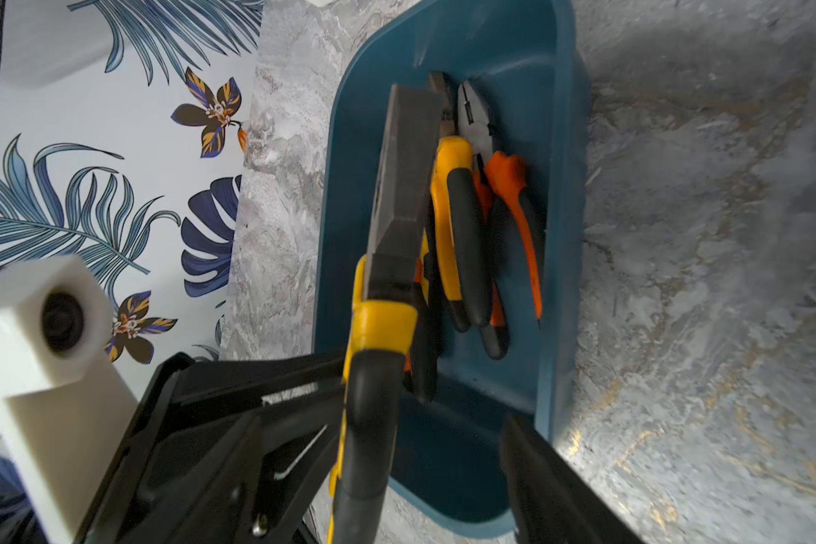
Should you shift left or right to be lined up with the dark teal storage box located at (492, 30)? -> Right
How far in the gripper's pointing direction does the dark teal storage box lie beyond the fingertips? -> 6.3 inches
